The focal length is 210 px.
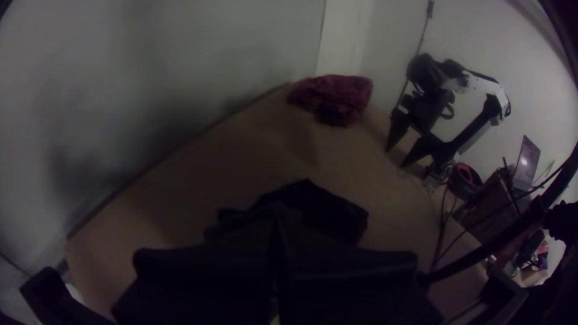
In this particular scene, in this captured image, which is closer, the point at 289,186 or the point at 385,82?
the point at 289,186

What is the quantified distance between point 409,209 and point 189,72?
784mm

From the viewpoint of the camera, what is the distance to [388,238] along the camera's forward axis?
0.428 m

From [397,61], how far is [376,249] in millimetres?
1882

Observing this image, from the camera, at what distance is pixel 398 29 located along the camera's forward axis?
1331 mm

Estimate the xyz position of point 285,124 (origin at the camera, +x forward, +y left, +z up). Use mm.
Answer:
(686, -36, 142)

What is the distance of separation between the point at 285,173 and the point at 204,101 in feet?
1.352

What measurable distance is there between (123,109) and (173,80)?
7.22 inches

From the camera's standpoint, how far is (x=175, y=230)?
423 millimetres

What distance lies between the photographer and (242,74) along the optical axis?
779 millimetres

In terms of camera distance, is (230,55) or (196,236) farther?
(230,55)

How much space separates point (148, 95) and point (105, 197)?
375 millimetres

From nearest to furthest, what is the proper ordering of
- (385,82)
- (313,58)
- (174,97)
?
(174,97), (313,58), (385,82)

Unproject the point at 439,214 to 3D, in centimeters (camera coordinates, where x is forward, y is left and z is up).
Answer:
(46.5, -49.3, -14.4)

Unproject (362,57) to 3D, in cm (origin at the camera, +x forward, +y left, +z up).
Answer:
(172.9, -87.2, 108.5)

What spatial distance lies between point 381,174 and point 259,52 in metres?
0.663

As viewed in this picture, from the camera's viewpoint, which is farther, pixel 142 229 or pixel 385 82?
pixel 385 82

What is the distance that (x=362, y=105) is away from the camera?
2.304 feet

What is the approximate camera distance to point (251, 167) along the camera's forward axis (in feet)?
1.831

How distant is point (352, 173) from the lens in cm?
56.0

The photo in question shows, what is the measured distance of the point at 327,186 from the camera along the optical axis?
1.724 feet

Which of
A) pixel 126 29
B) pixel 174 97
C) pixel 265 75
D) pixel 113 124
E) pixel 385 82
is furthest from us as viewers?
pixel 385 82

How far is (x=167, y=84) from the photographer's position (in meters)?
0.544
